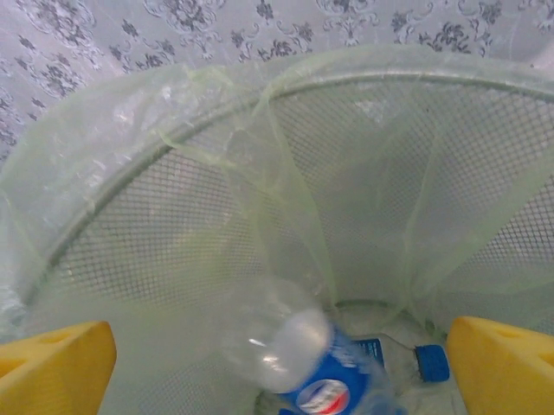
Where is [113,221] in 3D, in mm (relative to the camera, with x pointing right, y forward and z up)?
(-76, 156, -6)

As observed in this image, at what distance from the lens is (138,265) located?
0.168 metres

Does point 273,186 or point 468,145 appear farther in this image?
point 273,186

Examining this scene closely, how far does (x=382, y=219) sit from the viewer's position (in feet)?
0.751

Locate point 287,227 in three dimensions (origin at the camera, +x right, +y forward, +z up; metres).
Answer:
(0.006, 0.228, -0.013)

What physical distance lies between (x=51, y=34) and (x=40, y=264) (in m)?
0.258

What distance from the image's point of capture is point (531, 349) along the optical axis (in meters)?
0.070

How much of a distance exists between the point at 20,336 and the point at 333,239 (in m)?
0.189

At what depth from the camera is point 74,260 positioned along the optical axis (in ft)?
0.459

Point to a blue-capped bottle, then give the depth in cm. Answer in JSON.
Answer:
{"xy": [430, 363], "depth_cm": 31.6}

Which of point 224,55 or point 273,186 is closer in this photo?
point 273,186

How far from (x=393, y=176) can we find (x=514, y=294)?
9.8 cm

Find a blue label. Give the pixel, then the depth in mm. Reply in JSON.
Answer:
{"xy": [350, 371], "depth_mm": 195}

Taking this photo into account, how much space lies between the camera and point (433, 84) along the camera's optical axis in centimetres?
14.7

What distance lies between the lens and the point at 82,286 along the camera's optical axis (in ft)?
0.467

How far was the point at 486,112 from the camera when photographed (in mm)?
144

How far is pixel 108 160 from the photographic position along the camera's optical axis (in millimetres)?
149

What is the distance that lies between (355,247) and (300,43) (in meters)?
0.158

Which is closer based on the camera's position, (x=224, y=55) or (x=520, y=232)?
(x=520, y=232)

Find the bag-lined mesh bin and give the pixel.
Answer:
(173, 216)
